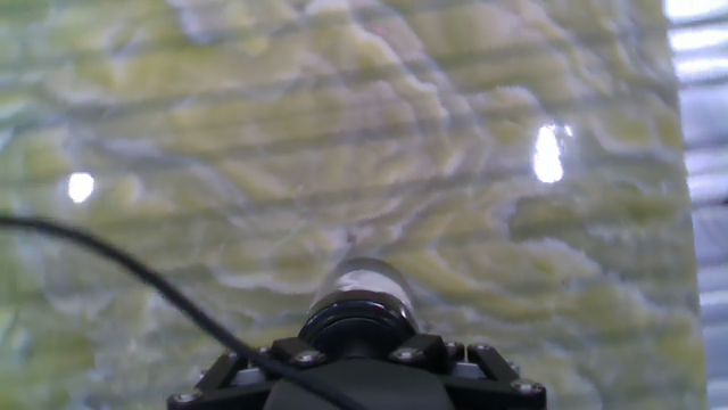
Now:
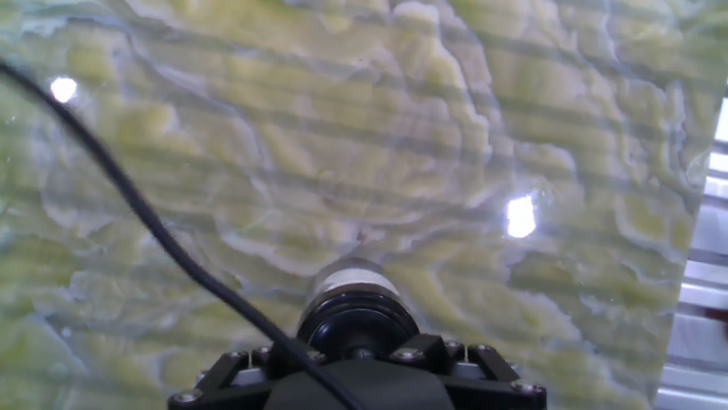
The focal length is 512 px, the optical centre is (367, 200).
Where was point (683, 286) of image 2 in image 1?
[690, 183]
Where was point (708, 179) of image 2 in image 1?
[677, 65]
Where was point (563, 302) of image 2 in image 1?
[572, 239]
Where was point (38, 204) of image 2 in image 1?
[43, 302]
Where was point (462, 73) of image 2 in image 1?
[392, 48]
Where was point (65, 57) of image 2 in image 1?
[22, 165]
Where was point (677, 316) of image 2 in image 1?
[695, 215]
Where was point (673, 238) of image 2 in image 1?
[663, 137]
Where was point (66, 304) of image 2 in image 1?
[97, 384]
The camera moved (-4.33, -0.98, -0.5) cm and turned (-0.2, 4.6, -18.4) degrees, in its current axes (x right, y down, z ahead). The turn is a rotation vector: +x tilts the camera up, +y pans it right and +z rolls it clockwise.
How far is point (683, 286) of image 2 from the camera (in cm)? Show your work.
Same point in image 1: (690, 183)
Lens distortion: small
Corrected for the turn = (690, 183) rotated by (0.2, -4.6, 18.4) degrees = (626, 274)
Parallax in x = 626 - 683 = -57 px
Pixels from centre = 626 - 367 = 259 px
Depth = (focal length × move right - pixels from centre × move ahead) / parallax = (512 × (-4.33) - 259 × (-0.5)) / (-57) = (-2216.96 - (-129.5)) / (-57) = -2087.46 / (-57) = 36.6 cm
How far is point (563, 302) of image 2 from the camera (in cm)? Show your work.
Same point in image 1: (572, 239)
Lens distortion: small
Corrected for the turn = (572, 239) rotated by (0.2, -4.6, 18.4) degrees = (505, 291)
Parallax in x = 505 - 563 = -58 px
Pixels from centre = 505 - 367 = 138 px
Depth = (focal length × move right - pixels from centre × move ahead) / parallax = (512 × (-4.33) - 138 × (-0.5)) / (-58) = (-2216.96 - (-69)) / (-58) = -2147.96 / (-58) = 37.0 cm
